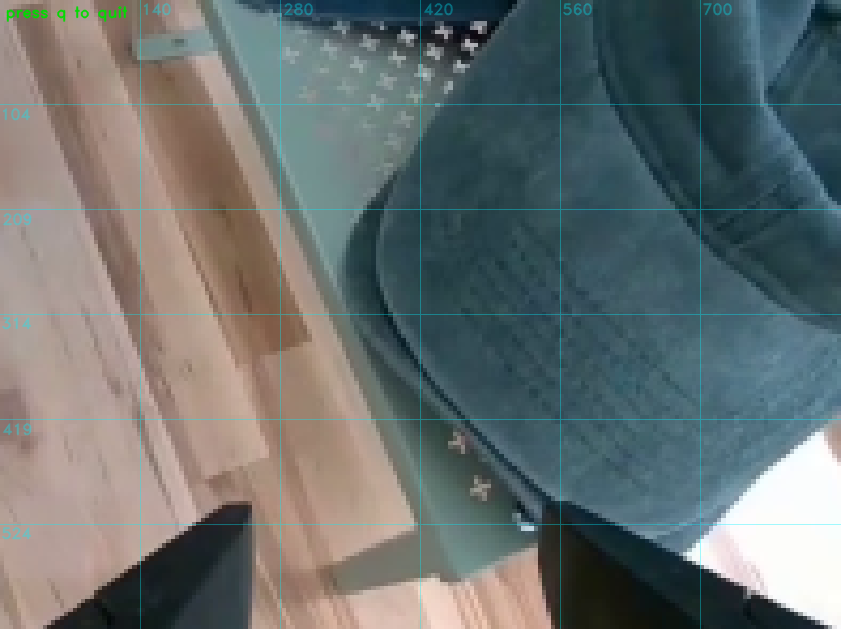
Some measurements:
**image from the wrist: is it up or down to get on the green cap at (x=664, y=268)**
up

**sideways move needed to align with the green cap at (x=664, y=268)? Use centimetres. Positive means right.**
+7.0

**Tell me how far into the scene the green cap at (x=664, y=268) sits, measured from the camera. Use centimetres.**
18.0

